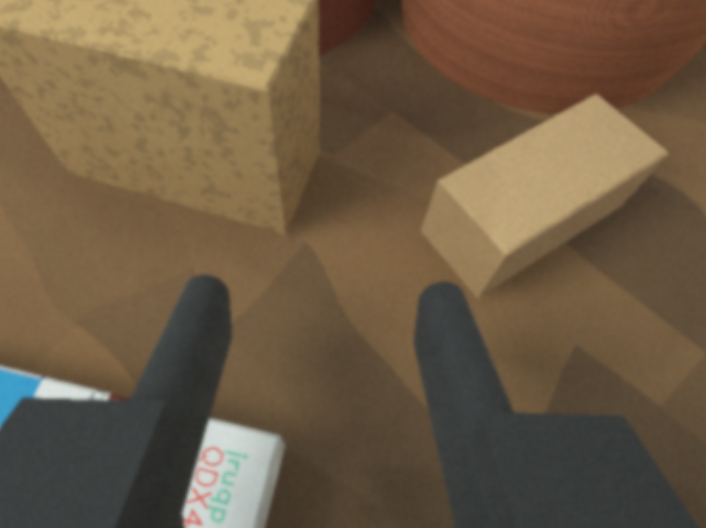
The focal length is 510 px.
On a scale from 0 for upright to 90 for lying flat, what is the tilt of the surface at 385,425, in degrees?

90 deg

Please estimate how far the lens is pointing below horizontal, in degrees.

63 deg

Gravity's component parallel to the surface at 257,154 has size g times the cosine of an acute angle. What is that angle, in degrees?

0 deg

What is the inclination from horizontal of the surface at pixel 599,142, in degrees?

0 deg

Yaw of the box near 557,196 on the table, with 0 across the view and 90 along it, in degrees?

34 deg

